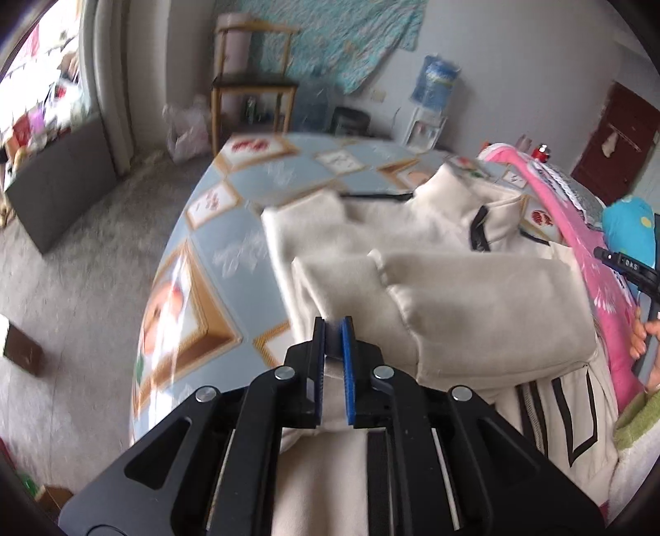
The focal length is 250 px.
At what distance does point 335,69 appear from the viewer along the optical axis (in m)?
1.349

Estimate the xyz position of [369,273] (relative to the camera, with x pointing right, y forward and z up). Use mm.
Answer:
(28, 185, -8)

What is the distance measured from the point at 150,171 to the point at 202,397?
54.54 inches

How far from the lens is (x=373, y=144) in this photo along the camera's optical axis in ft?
1.439

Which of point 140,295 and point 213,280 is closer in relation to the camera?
point 213,280

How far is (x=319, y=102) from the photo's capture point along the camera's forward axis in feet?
4.610

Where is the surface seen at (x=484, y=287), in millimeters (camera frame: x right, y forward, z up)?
(134, 194, -21)

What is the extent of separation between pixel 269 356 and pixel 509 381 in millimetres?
197

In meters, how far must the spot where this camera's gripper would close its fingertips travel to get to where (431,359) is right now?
0.072

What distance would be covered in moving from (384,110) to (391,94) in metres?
0.140

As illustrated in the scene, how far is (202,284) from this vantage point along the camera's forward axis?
0.644 feet

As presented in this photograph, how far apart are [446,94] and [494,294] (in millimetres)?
1758

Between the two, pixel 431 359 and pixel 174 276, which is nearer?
pixel 431 359

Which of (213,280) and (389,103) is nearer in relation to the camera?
(213,280)

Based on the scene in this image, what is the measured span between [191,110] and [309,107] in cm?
75.6

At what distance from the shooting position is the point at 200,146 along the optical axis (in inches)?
43.60

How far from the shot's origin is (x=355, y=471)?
122 millimetres

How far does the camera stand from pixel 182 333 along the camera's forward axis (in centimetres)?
16.7

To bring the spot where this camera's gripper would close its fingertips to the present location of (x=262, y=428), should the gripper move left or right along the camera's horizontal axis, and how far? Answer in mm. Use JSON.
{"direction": "left", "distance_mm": 17}

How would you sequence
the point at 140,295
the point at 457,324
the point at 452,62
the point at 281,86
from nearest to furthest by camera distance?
the point at 457,324
the point at 140,295
the point at 281,86
the point at 452,62

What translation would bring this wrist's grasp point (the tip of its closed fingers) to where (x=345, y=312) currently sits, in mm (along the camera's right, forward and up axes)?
(9, 21, 5)

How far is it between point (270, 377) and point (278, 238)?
158 millimetres

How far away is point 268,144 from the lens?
1.204ft

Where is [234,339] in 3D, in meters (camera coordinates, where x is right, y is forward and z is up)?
(-0.071, 0.172, -0.056)

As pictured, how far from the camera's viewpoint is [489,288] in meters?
0.194

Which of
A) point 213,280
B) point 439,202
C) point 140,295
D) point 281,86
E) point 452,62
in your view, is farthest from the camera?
point 452,62

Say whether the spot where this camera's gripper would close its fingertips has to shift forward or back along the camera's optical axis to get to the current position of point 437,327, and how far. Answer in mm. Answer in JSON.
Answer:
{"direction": "forward", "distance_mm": 32}
